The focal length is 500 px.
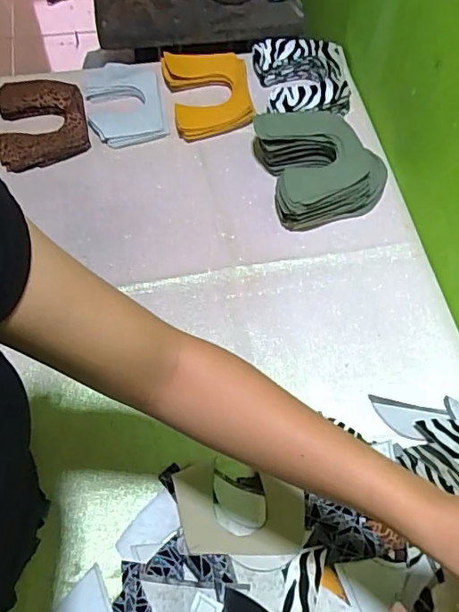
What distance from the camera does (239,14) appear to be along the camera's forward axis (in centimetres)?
99.4

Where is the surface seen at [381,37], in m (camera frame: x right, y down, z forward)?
(0.249, -0.438, 0.859)

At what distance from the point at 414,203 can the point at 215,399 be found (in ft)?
1.777

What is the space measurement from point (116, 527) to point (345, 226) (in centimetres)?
51.2

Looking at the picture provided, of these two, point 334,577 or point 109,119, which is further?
point 109,119

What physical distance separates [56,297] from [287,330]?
429 mm

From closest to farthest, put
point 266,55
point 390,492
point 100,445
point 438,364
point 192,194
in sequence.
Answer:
point 390,492
point 100,445
point 438,364
point 192,194
point 266,55

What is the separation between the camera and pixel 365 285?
71.2cm

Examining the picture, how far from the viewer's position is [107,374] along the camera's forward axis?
0.329 m

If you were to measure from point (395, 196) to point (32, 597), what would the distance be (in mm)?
713

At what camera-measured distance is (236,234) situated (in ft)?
2.429

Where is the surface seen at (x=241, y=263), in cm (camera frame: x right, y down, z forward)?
(1.6, -5.9, 71.4)

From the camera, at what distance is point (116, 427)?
1.932 feet

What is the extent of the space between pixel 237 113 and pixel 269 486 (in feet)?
1.881

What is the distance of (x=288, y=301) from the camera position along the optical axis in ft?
2.265

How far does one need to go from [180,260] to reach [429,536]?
1.665 ft

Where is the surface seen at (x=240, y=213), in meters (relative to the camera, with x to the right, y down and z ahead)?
(0.015, -0.135, 0.751)

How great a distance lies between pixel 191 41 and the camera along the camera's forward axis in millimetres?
963

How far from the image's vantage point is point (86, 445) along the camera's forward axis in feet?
1.890

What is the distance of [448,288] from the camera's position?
27.94 inches

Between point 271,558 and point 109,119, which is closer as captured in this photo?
point 271,558

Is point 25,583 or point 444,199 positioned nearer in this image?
point 25,583

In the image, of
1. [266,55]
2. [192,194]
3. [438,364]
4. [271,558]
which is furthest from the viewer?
[266,55]
